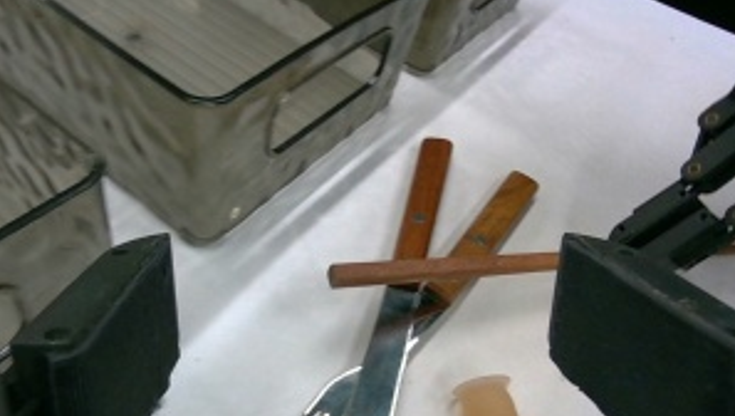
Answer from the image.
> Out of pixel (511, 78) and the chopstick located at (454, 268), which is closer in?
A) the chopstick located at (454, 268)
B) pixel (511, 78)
A
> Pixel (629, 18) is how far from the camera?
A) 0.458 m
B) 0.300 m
A
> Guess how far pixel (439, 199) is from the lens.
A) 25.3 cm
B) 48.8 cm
A
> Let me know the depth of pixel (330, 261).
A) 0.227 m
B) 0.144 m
A
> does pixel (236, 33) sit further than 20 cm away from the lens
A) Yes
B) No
A
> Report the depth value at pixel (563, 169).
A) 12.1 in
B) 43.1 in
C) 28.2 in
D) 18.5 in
A
